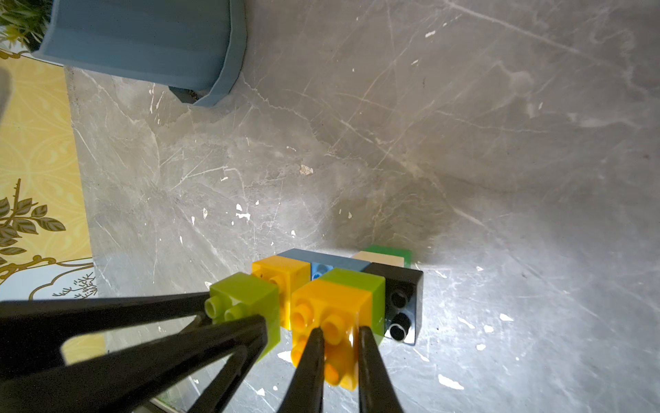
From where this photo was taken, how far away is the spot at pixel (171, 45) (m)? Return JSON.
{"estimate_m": 0.192}
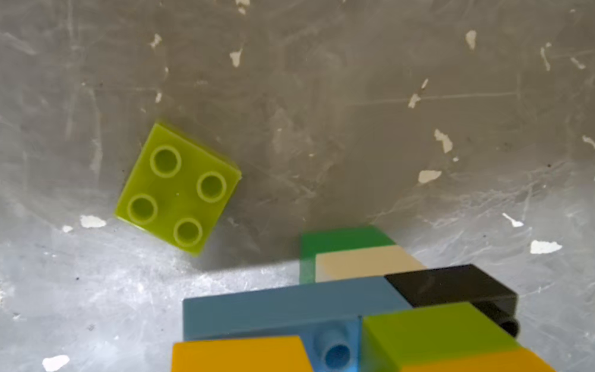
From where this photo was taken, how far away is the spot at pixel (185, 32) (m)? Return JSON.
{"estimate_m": 0.133}
